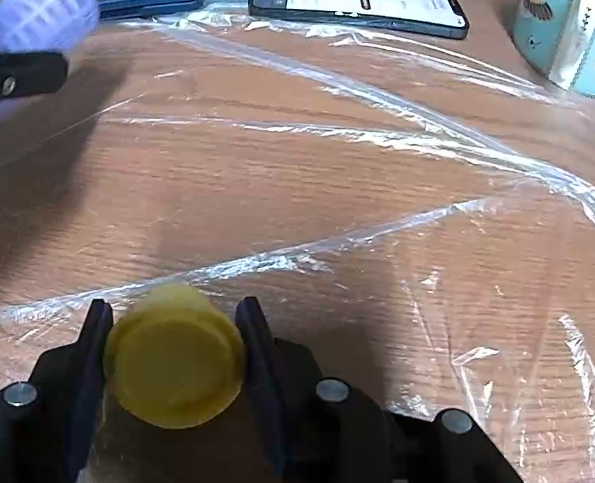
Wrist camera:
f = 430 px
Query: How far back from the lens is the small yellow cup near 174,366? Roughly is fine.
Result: 95mm
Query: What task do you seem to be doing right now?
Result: I seem to be picking up or moving a round yellow object with my gripper.
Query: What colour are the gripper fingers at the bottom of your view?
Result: The gripper fingers are black.
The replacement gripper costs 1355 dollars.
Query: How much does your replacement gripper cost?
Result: 1355 dollars
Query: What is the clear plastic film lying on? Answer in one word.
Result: Table
